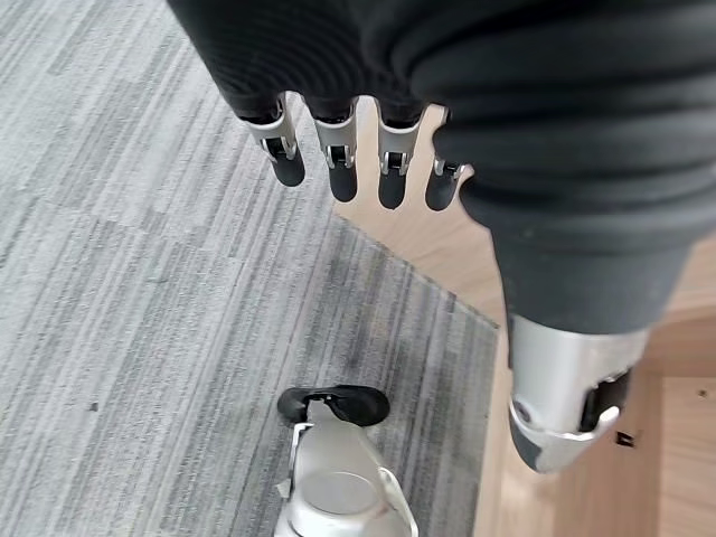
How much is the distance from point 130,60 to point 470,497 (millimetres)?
approximately 963 millimetres
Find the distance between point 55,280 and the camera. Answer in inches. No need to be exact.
approximately 20 inches
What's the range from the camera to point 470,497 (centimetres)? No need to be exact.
approximately 60 centimetres
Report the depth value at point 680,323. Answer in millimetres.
approximately 415 millimetres
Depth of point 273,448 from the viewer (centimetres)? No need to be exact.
approximately 53 centimetres
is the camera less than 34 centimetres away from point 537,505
no
